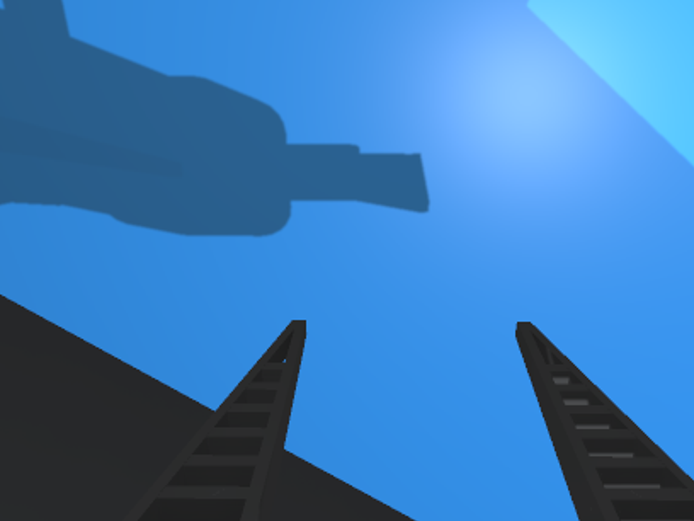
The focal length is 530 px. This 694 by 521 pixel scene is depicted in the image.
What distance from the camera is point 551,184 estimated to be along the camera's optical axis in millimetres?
229

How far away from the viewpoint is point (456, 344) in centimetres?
27.1

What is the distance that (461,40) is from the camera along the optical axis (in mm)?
203

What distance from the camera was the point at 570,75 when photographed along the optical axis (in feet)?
0.68

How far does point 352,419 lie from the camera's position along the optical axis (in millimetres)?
297

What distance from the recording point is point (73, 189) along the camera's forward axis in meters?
0.24

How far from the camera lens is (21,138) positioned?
9.16 inches

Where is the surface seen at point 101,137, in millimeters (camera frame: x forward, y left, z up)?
(230, 102, 52)

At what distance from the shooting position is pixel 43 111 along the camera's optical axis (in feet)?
0.74

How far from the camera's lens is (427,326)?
26.6 cm

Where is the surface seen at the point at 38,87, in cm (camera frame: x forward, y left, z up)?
(22.2, 12.4, 7.0)
